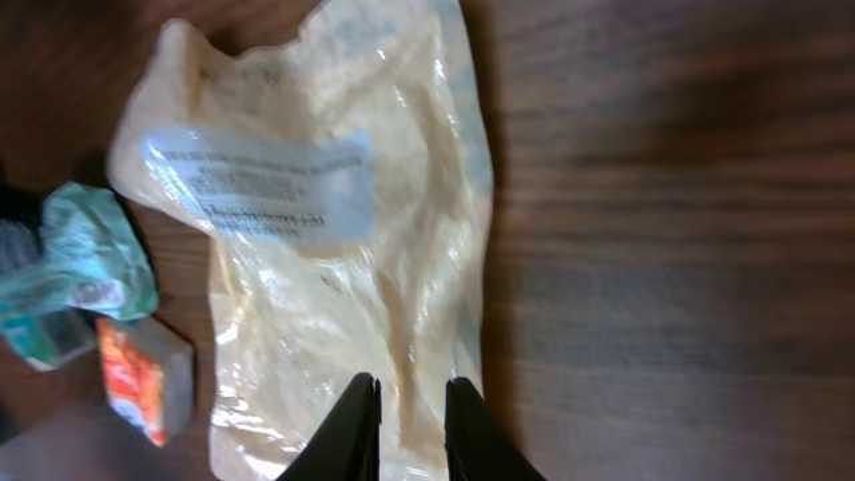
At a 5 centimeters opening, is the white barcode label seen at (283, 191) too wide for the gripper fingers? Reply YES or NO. NO
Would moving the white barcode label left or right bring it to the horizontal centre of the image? right
